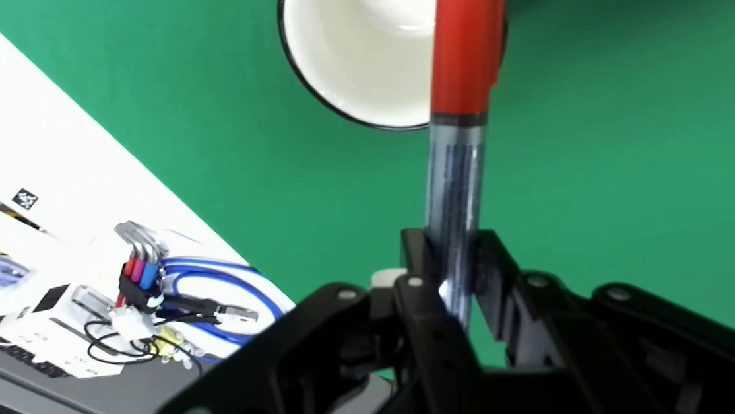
Q: Camera-to-spot at (685,150) range? (Unit: cm)
A: 31.4cm
Q: Please tell me whether the spot at (448,344) or the spot at (716,264) is farther from the camera.
A: the spot at (716,264)
Q: Find the depth of the spot at (613,243). (Unit: cm)
A: 38.8cm
Q: How distant is the spot at (448,344) from the spot at (613,243)? (Unit: cm)
A: 34.4cm
Q: the depth at the spot at (0,282)? (Unit: cm)
A: 64.5cm
Q: Kindly provide the distance between the spot at (716,264) and the spot at (104,258). (Unit: cm)
A: 67.0cm
Q: Check whether the spot at (104,258) lies at a greater depth than the spot at (298,194). Return a boolean.
A: true
Q: Let me check the distance from the spot at (0,282) to the spot at (298,194). (Unit: cm)
A: 49.6cm
